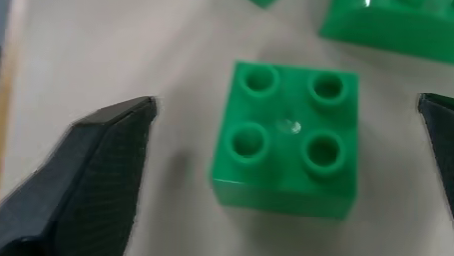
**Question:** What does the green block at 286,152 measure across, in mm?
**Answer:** Roughly 31 mm.

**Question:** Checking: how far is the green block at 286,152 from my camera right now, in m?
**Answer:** Roughly 0.088 m.

